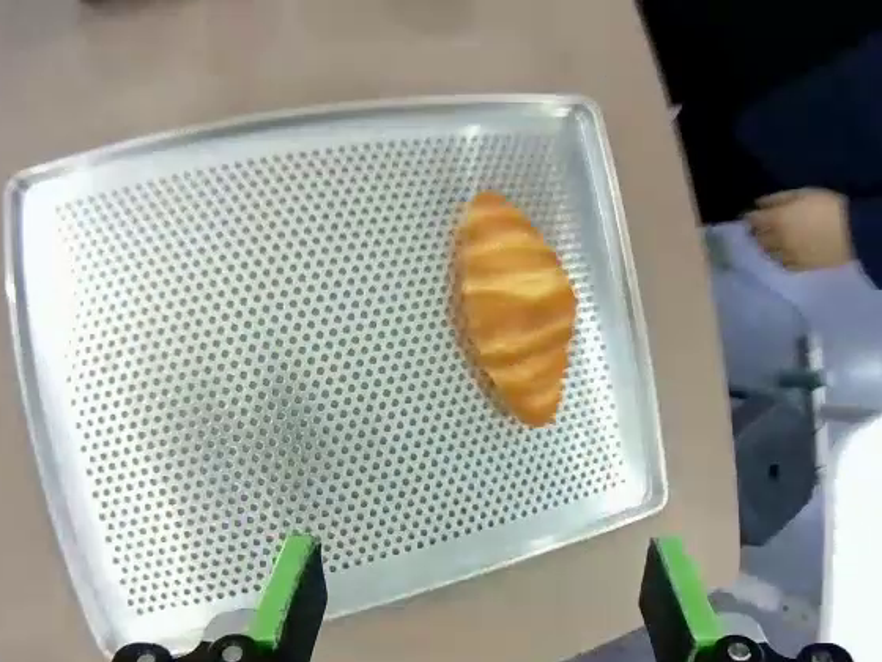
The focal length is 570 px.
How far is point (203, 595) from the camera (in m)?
0.305
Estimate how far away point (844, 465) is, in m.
0.503
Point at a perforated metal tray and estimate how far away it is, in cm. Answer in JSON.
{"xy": [244, 369], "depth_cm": 31.2}
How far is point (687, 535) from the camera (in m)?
0.428
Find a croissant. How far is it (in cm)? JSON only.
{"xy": [514, 300], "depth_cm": 31.8}
